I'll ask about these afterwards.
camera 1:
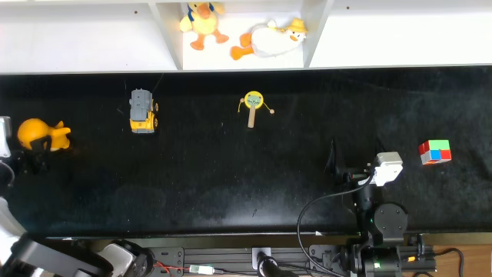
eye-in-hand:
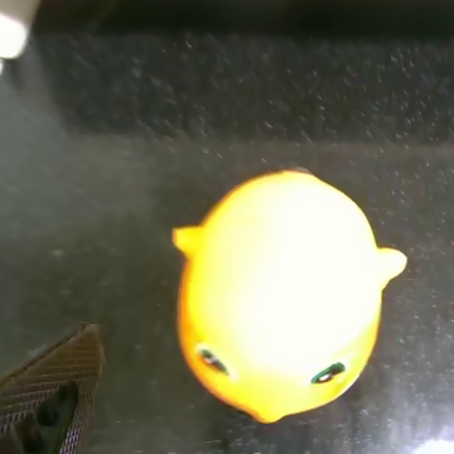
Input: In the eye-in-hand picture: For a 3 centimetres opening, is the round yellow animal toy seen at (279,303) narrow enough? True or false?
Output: false
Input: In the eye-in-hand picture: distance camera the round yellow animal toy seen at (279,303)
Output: roughly 9.7 centimetres
